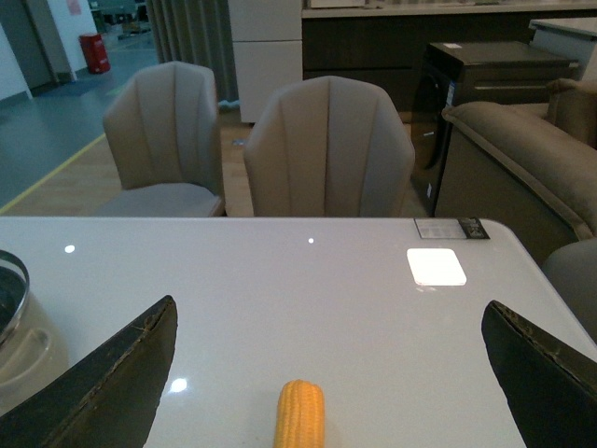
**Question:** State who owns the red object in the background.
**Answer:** Can't tell from the photo.

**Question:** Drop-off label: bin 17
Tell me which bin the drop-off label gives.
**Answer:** The drop-off label gives bin 17.

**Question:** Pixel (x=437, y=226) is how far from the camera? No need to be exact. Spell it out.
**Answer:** Eighty-one centimetres.

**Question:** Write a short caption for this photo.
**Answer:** An orange, corn-like object lies on a white table with two padded chairs behind it.

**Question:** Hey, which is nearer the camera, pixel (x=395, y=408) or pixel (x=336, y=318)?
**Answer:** Pixel (x=395, y=408).

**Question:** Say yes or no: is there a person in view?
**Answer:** No, nobody is visible.

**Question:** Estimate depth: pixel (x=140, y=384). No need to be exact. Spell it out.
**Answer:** Eight centimetres.

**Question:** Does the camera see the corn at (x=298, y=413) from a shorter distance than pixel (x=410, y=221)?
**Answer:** Yes.

